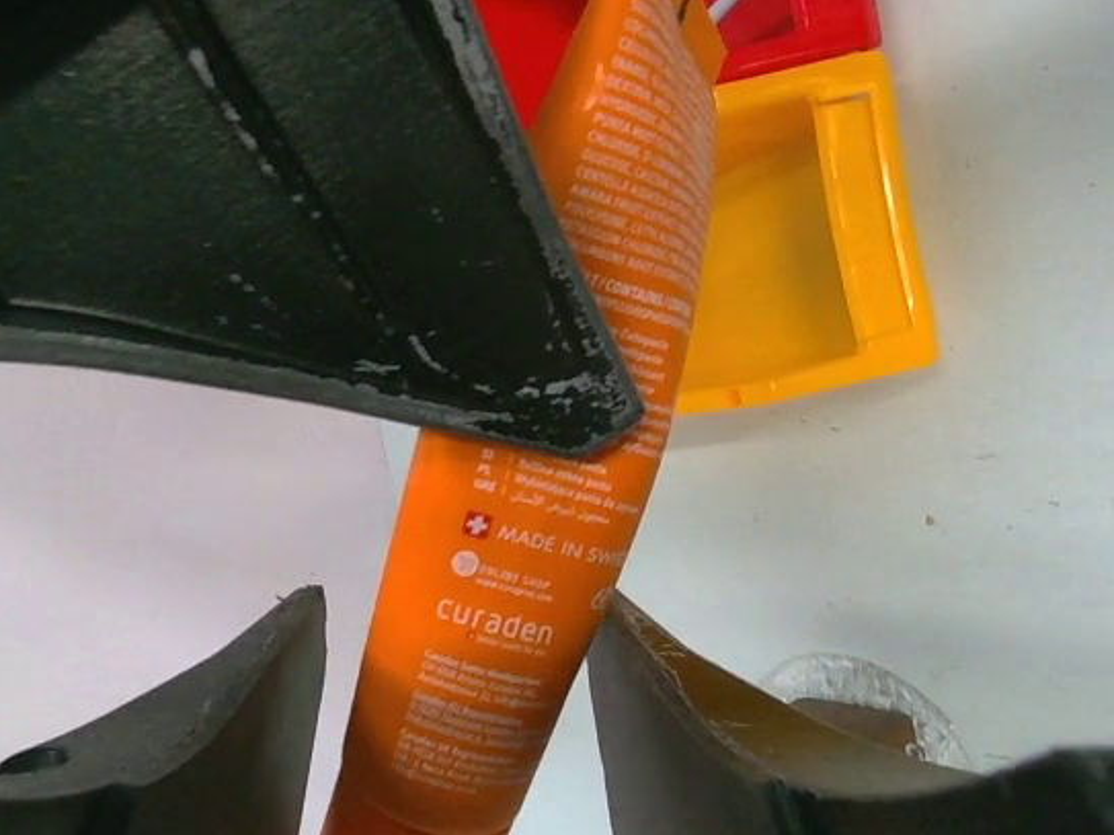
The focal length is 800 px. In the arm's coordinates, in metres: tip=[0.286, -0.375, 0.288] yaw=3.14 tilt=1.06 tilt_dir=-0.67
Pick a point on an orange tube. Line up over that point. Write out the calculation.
Orange tube: pixel (509, 546)
Going straight down, the gripper lands at: (1042, 391)
Offset right in the image ≈ 0.036 m, after correcting for the viewing angle (in raw pixels, the point is left of the landing spot)
Offset up in the image ≈ 0.022 m, after correcting for the viewing angle (in raw pixels, the point is below the landing spot)
Image right, in the arm's axes = (cos(yaw), sin(yaw)) = (cos(3.14), sin(3.14)) = (-1.000, 0.002)
Image up, in the arm's axes = (-sin(yaw), cos(yaw)) = (-0.002, -1.000)
Move = offset right × image right + offset up × image up = 0.036 × (-1.000, 0.002) + 0.022 × (-0.002, -1.000) = (-0.036, -0.022) m
Goal = tip + move = (0.286, -0.375) + (-0.036, -0.022) = (0.250, -0.397) m
Distance to move = √((-0.036)² + (-0.022)²) = 0.042 m
Lined up before moving (within 0.02 m)? 0.042 ≥ 0.02, so no
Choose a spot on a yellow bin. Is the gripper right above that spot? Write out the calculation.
Yellow bin: pixel (815, 304)
Going straight down, the gripper lands at: (1042, 391)
Offset right in the image ≈ -0.092 m
Offset up in the image ≈ 0.026 m
Image right, in the arm's axes = (cos(yaw), sin(yaw)) = (cos(3.14), sin(3.14)) = (-1.000, 0.002)
Image up, in the arm's axes = (-sin(yaw), cos(yaw)) = (-0.002, -1.000)
Move = offset right × image right + offset up × image up = -0.092 × (-1.000, 0.002) + 0.026 × (-0.002, -1.000) = (0.092, -0.026) m
Goal = tip + move = (0.286, -0.375) + (0.092, -0.026) = (0.378, -0.401) m
Distance to move = √(0.092² + (-0.026)²) = 0.096 m
Lined up (within 0.02 m)? 0.096 ≥ 0.02, so no
